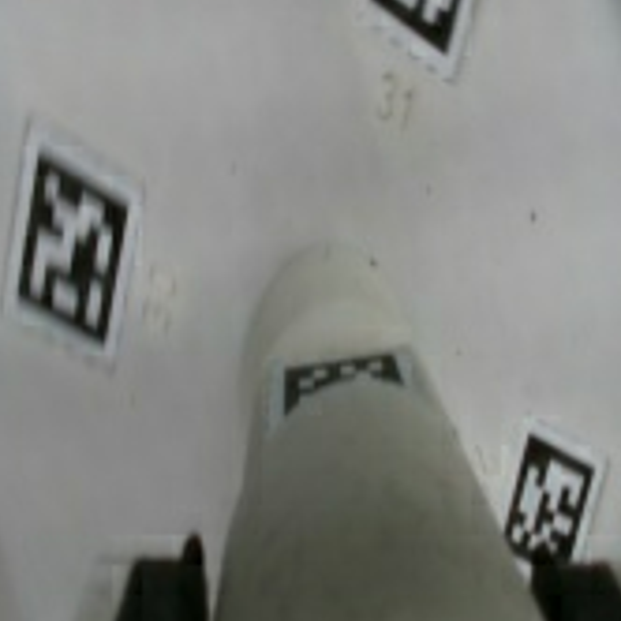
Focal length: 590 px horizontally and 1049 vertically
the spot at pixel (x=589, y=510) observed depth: 159 mm
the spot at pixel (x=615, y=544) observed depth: 162 mm
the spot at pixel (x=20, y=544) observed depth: 147 mm
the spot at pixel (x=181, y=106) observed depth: 133 mm
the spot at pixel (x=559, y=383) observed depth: 153 mm
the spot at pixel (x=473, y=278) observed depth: 146 mm
